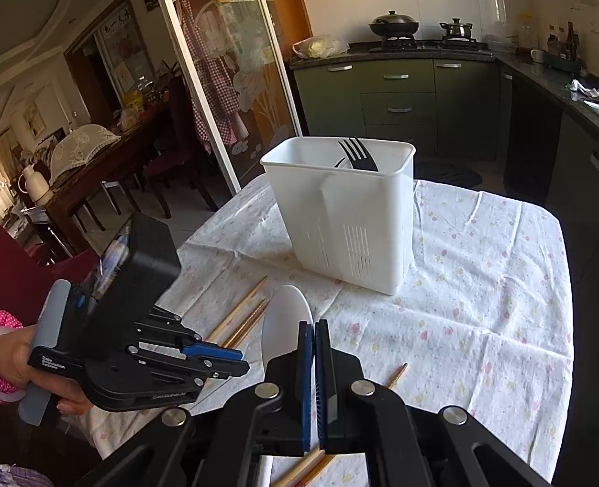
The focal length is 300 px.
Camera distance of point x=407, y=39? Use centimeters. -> 148.7 centimeters
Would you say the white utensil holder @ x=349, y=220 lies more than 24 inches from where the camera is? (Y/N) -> N
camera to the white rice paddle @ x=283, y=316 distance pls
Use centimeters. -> 16.2 centimeters
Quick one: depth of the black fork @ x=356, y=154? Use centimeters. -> 28.1 centimeters
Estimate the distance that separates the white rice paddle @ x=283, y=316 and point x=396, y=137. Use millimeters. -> 1907 millimeters
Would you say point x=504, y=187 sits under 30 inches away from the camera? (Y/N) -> N
